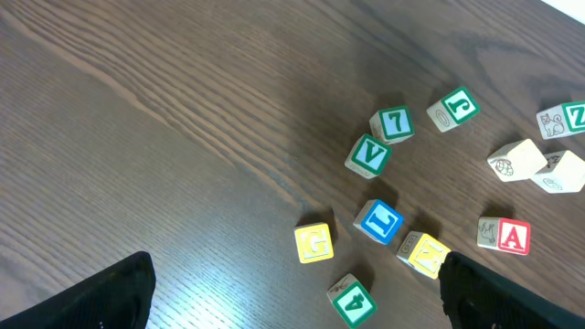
* **nearest fingertip candidate the pale wooden cube at (559, 177) vs the yellow cube at (312, 234):** yellow cube
